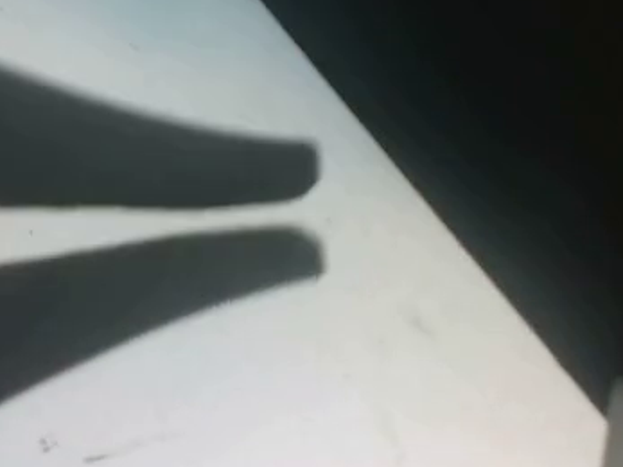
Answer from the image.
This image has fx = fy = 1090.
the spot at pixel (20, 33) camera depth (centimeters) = 18.7
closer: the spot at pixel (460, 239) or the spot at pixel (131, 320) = spot at pixel (460, 239)
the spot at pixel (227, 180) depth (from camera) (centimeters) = 18.2
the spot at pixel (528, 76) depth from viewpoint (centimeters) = 15.4
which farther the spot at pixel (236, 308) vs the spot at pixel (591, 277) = spot at pixel (236, 308)
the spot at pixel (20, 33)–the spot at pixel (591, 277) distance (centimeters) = 10.3
